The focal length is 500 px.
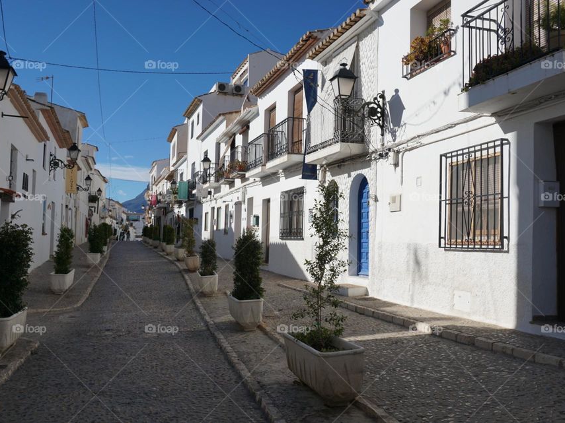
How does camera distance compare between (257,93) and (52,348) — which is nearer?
(52,348)

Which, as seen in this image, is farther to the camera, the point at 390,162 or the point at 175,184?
the point at 175,184

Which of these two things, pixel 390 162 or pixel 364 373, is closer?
pixel 364 373

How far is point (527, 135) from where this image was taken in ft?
22.5

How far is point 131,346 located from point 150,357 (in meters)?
0.81

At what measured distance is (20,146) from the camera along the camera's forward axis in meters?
12.7

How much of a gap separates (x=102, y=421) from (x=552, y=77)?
5.96 meters

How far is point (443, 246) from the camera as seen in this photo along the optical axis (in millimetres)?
8447

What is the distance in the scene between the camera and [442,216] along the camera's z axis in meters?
8.52

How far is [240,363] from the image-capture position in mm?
6033

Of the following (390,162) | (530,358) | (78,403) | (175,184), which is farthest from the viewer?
(175,184)

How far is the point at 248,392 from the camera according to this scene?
16.7 ft

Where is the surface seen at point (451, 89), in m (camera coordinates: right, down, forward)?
(2.78, -2.02, 8.32)

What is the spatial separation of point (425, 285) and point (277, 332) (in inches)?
113

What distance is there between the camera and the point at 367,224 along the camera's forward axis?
11569mm

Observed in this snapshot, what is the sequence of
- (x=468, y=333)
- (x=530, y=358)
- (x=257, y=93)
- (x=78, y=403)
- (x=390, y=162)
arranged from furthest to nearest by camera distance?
(x=257, y=93)
(x=390, y=162)
(x=468, y=333)
(x=530, y=358)
(x=78, y=403)

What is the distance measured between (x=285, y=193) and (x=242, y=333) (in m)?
8.73

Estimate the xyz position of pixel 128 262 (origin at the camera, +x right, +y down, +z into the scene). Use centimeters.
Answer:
(-640, 214, 2087)

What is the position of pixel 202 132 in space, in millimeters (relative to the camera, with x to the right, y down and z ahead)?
(-4655, -4574, 29250)

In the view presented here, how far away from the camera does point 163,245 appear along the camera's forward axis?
2635 centimetres

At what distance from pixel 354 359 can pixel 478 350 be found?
264 centimetres

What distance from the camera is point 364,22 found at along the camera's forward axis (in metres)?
11.2

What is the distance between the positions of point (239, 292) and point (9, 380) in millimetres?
3564
